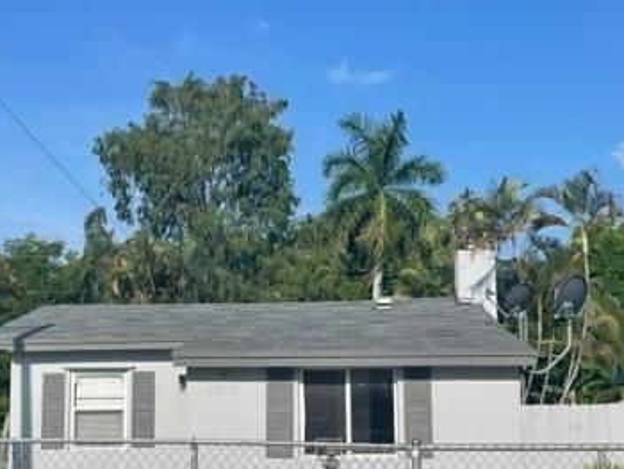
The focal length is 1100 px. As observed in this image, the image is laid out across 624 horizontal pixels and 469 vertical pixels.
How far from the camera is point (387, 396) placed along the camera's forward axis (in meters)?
15.7

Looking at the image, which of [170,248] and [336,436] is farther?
[170,248]

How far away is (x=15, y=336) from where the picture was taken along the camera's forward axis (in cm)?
1732

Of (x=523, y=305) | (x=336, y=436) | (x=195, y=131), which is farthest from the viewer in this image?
(x=195, y=131)

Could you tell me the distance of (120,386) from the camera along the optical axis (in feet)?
56.9

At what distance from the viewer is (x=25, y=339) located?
17.2 metres

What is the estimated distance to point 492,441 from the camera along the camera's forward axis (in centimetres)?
1523

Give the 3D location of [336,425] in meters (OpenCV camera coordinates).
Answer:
(0.34, 2.73, 15.61)

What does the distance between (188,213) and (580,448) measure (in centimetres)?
3363

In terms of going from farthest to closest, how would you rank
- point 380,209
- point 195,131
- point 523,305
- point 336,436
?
point 195,131, point 380,209, point 523,305, point 336,436

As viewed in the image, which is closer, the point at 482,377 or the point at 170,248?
the point at 482,377

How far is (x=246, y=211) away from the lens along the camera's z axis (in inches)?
1630

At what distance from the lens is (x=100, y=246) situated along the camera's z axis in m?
39.9

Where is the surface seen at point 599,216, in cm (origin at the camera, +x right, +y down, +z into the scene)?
(1193, -73, 4599)

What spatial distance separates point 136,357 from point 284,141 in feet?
83.7

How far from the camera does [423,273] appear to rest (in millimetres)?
34234

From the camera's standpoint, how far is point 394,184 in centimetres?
3429

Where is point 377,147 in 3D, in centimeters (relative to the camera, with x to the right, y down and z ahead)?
(200, -269, 3396)

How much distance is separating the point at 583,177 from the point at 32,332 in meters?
30.4

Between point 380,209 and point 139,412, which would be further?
point 380,209

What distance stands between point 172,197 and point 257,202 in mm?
3295

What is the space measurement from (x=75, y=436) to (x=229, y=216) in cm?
2415

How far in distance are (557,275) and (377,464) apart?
21.1 meters
